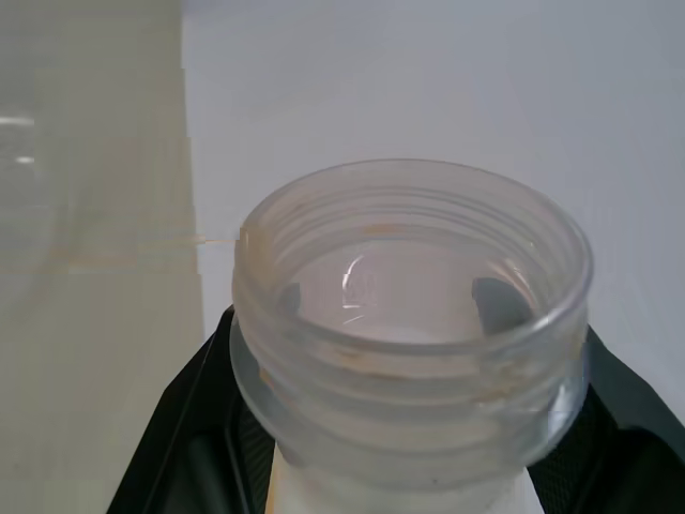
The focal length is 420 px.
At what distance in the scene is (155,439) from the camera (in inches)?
2.42

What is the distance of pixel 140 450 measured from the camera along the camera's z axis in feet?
0.200

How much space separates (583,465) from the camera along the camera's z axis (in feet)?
0.210

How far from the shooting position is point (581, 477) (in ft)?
0.210

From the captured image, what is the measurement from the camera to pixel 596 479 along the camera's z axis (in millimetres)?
62

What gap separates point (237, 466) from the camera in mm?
64

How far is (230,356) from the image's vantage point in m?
0.068
